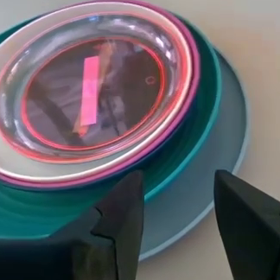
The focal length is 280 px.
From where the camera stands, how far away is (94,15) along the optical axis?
0.255 meters

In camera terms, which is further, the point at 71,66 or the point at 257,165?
the point at 71,66

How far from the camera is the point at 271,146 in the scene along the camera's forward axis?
20.7 centimetres

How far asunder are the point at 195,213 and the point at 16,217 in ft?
0.376

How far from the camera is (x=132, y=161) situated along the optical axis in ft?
0.546

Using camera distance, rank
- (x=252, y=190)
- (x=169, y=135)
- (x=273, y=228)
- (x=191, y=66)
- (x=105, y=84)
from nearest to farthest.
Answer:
(x=273, y=228), (x=252, y=190), (x=169, y=135), (x=191, y=66), (x=105, y=84)

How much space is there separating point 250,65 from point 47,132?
0.631 ft

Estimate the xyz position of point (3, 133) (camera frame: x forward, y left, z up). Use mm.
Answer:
(214, 103, 5)

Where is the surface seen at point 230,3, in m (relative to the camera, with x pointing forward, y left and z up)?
(0.331, -0.109, 0.165)

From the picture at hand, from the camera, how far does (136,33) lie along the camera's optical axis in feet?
0.788

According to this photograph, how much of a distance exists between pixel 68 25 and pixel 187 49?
119mm

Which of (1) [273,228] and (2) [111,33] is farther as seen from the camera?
(2) [111,33]

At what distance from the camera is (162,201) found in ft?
0.627

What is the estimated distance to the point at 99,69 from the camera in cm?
23.6

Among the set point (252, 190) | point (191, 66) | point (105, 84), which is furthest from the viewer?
point (105, 84)

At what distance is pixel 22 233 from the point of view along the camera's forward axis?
0.167 m

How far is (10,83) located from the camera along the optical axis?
0.792 ft

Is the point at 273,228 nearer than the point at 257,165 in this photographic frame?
Yes

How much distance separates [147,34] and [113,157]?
12.0cm

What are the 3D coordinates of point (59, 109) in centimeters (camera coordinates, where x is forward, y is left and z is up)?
(22.1, 6.2, 2.4)

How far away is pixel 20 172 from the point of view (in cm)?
18.0

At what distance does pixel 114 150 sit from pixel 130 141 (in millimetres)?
11

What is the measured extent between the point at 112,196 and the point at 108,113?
0.133 metres
